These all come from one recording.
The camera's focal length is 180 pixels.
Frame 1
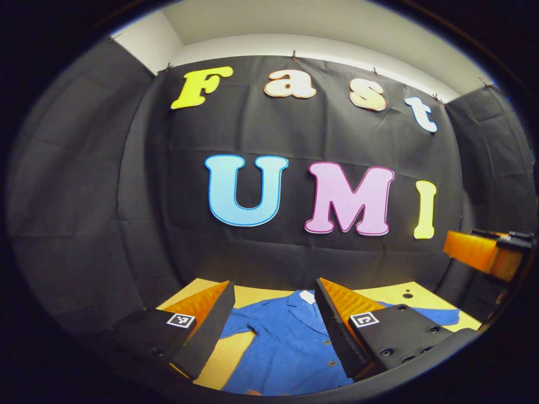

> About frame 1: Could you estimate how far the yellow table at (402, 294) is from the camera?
Approximately 62.8 cm
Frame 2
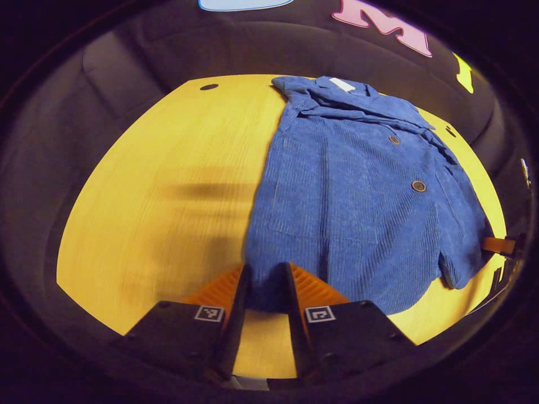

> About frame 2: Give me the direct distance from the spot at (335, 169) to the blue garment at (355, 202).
Approximately 5.6 cm
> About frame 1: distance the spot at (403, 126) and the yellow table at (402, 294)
Approximately 109.8 cm
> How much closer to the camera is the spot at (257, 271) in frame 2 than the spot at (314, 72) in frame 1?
68.9 cm
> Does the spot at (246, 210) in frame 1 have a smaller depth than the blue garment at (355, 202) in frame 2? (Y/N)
N
